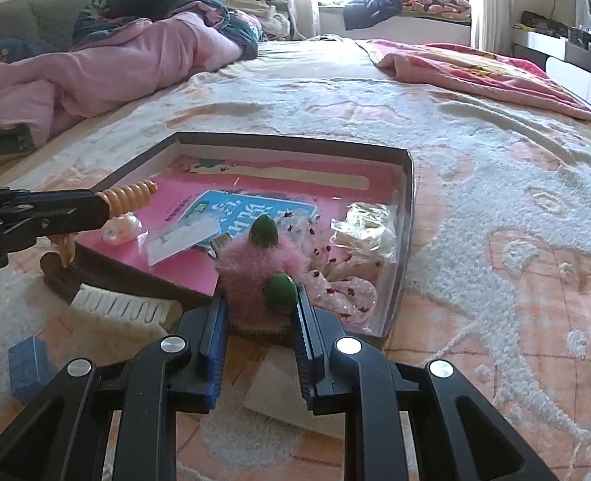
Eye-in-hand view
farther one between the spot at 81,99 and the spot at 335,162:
the spot at 81,99
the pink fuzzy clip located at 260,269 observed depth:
10.8 cm
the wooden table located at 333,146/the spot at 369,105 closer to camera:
not in the image
